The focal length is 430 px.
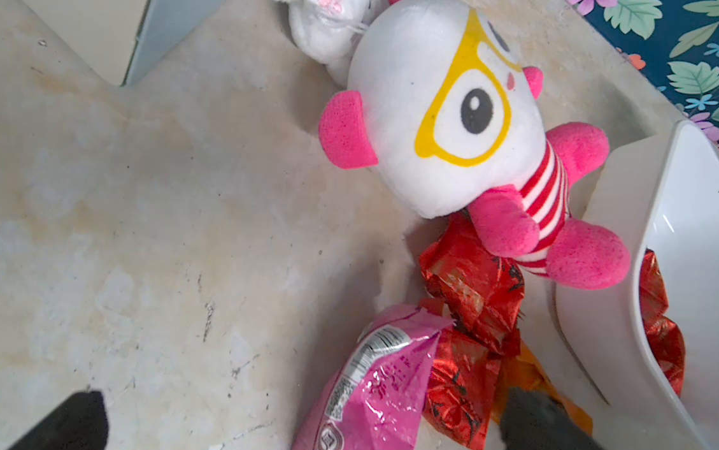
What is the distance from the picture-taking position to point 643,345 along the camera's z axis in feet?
1.018

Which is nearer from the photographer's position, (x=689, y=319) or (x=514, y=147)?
(x=514, y=147)

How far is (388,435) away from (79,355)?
146mm

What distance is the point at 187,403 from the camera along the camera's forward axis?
0.200 metres

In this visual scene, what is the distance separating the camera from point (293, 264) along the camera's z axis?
238 millimetres

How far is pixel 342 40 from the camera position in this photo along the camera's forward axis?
231mm

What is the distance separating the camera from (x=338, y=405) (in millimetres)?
201

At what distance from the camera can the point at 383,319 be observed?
0.234 metres

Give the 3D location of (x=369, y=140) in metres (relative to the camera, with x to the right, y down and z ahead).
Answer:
(0.004, -0.042, 0.220)

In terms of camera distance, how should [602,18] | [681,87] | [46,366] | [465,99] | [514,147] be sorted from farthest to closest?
[681,87] > [602,18] > [514,147] > [465,99] > [46,366]

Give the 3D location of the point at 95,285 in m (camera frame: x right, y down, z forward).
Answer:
(-0.116, 0.024, 0.180)

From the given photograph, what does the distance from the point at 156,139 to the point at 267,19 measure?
99mm

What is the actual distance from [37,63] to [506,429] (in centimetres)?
21.9

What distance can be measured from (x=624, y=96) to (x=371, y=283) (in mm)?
414

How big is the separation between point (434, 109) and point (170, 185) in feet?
0.440

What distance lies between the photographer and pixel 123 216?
0.618 ft

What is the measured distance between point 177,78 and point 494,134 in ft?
0.547

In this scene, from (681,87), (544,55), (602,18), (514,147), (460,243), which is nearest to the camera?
(514,147)

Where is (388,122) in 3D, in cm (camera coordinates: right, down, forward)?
(1.3, -4.9, 21.2)

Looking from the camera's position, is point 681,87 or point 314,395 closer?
point 314,395

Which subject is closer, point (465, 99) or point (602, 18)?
point (465, 99)

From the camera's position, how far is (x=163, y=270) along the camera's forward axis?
198mm

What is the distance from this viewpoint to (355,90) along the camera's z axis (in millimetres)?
220
